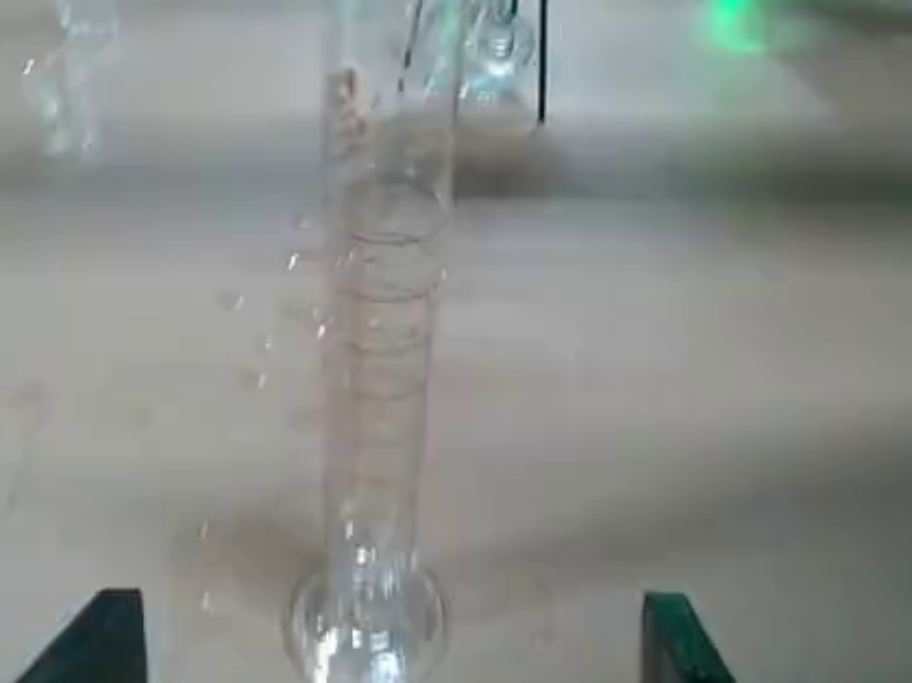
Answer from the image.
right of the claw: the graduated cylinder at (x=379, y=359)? No.
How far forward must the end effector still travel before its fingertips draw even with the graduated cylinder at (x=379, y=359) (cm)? Moving straight along its axis, the tool tip reaches the level of the graduated cylinder at (x=379, y=359) after 11.4 cm.
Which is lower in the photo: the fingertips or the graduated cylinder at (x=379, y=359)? In the photo, the fingertips appear lower than the graduated cylinder at (x=379, y=359).
